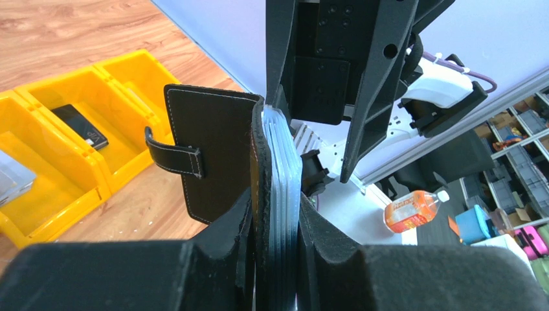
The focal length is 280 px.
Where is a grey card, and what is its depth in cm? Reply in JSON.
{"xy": [9, 178], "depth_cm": 35.5}
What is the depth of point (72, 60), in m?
0.52
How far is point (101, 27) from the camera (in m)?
0.61
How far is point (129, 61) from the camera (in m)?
0.52
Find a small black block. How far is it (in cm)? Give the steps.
Position in the image: (81, 126)
Endpoints: (60, 107), (105, 146)
Apparent span = √((105 − 60)² + (146 − 107)²) = 60 px
Actual span ≈ 8.9 cm
Depth = focal length × actual span ÷ apparent span = 280 × 8.9 ÷ 60 = 41.5 cm
